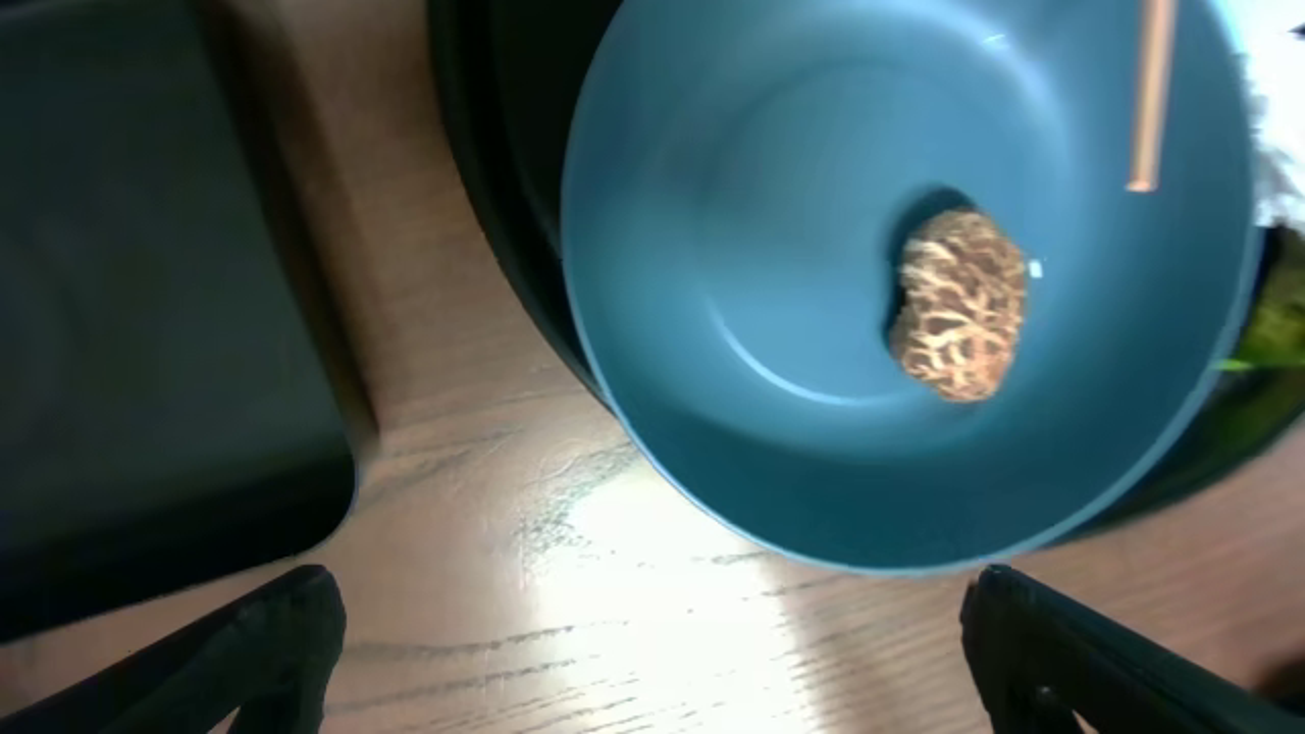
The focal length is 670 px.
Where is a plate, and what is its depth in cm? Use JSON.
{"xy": [818, 306], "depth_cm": 22.8}
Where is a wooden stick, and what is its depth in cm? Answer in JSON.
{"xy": [1155, 92], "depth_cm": 19.8}
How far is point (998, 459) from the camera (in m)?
0.22
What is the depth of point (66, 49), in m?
0.20
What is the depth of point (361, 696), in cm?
23.7
